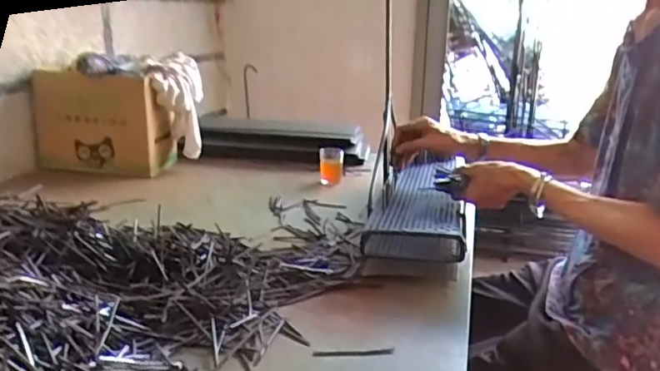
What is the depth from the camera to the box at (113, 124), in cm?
145.8
